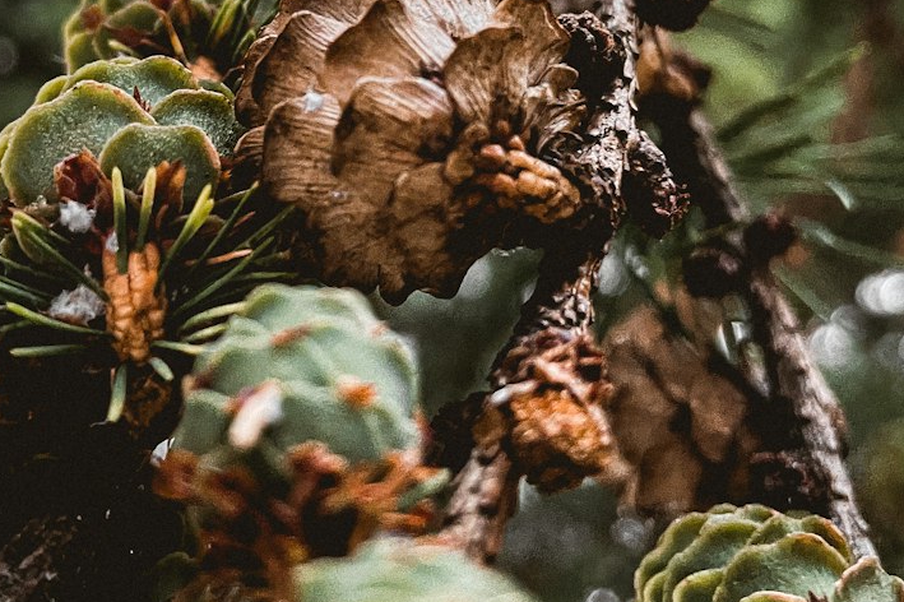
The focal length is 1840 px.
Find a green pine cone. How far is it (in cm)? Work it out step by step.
Position in the image: (302, 387)
Opposite edges: (185, 407), (415, 366)
Span in pixels = √((415 - 185)² + (407 - 366)²) = 234 px
Physical span ≈ 1.6 cm
Distance from the camera = focal length · physical span / span in pixels = 1840 · 1.6 / 234 = 12.6 cm
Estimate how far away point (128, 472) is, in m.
0.145
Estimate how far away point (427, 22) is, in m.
0.150
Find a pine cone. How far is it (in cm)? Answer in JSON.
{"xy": [412, 120], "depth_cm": 14.2}
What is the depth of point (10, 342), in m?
0.145
